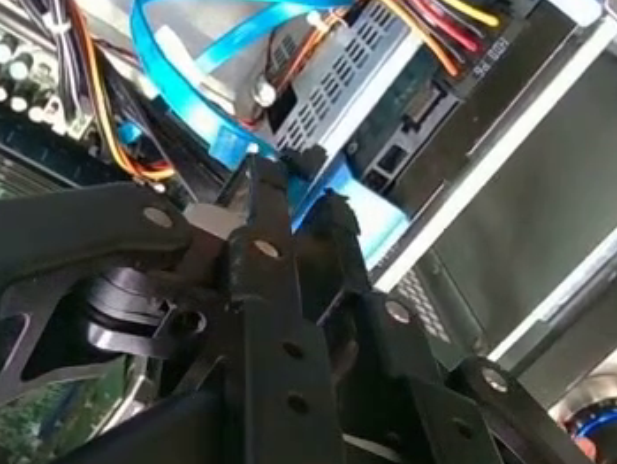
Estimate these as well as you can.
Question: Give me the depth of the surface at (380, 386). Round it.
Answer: about 11 cm

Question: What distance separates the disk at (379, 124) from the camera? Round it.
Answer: about 20 cm

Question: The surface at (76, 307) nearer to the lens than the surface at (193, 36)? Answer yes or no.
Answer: yes

